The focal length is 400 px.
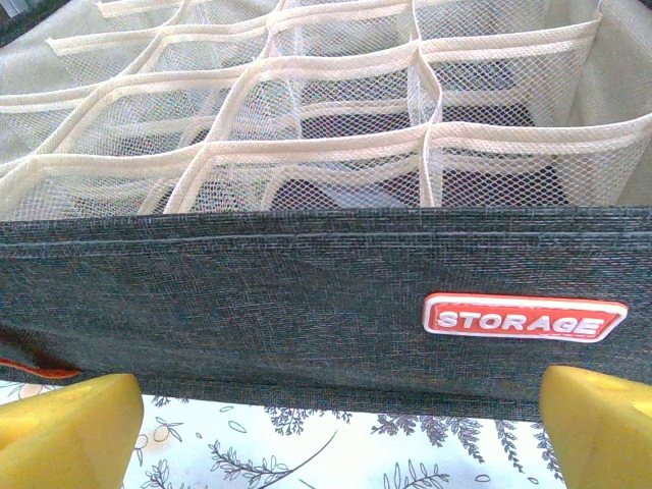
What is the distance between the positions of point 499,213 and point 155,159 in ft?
0.406

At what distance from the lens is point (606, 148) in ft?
0.406

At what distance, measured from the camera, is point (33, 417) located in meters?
0.073

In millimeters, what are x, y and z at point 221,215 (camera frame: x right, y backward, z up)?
(-24, -88, 7)

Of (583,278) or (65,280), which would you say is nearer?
(583,278)

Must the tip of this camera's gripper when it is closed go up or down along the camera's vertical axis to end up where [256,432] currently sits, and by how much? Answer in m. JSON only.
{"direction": "down", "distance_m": 0.041}

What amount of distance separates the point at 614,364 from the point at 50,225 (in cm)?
15.4

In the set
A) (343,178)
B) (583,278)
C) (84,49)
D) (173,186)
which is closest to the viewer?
(583,278)

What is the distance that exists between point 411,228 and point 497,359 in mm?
58

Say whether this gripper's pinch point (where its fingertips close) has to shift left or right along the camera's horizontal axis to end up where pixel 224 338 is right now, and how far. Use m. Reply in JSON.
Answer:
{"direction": "left", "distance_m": 0.034}

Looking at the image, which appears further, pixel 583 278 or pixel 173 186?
pixel 173 186

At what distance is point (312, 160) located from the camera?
5.54 inches

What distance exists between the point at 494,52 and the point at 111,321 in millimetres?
178

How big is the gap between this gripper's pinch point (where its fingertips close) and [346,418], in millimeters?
72

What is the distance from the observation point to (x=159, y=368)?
151 mm

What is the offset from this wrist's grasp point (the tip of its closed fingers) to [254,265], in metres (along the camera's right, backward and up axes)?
(-0.020, 0.000, 0.030)

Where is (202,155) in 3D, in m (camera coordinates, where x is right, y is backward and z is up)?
(-0.046, -0.144, 0.033)

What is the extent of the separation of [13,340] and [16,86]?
169 mm

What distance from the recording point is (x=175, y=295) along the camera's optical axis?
0.352 feet

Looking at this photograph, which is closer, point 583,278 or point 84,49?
point 583,278

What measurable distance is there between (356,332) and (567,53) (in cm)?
14.9

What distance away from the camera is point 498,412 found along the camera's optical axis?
0.468ft

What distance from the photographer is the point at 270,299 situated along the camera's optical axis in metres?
0.103

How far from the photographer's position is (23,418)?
0.241 feet

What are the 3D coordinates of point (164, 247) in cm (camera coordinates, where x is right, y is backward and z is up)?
(-3.9, -9.3, 0.0)

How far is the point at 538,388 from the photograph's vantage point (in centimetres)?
12.6

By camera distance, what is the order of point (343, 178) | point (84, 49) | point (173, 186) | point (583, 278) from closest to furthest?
1. point (583, 278)
2. point (173, 186)
3. point (343, 178)
4. point (84, 49)
